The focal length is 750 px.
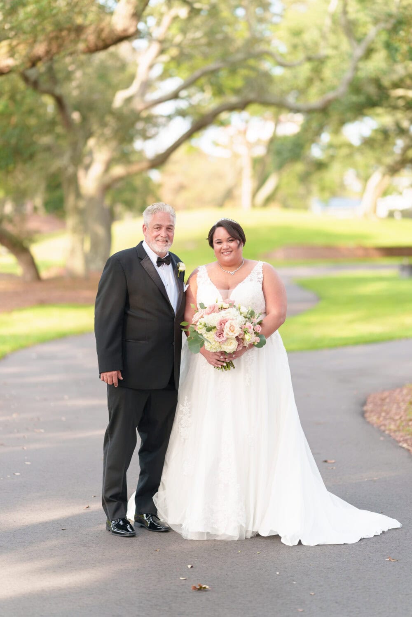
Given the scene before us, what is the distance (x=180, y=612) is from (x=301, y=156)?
103ft

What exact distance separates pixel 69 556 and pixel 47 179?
26780 millimetres

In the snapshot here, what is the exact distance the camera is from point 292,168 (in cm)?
6462

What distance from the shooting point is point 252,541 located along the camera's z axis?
522 cm

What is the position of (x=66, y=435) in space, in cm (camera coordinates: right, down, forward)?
(-153, 139, 825)

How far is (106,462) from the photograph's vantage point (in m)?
5.43

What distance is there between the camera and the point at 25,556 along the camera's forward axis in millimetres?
4887

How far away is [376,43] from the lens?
24656 mm

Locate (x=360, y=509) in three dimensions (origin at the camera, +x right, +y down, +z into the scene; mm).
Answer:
(1169, 1528, 5695)

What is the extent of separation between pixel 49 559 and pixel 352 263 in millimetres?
42137

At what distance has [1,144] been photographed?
80.4 feet

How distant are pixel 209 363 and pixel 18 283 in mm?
24845

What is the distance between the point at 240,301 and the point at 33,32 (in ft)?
26.8

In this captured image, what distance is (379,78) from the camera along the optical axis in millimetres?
26234

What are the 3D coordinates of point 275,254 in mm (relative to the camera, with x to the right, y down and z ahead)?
(4443, -3488, 48406)

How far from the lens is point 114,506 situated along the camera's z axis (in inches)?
212

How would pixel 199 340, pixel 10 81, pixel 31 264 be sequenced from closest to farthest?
pixel 199 340 < pixel 10 81 < pixel 31 264

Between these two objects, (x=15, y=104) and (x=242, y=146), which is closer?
(x=15, y=104)

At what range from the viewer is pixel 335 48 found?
29.2 metres

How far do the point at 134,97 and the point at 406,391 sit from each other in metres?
18.8

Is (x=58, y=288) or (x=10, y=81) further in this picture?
(x=58, y=288)

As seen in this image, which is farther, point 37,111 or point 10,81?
point 37,111

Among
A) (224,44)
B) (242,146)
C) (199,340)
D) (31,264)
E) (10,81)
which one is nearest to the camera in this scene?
(199,340)
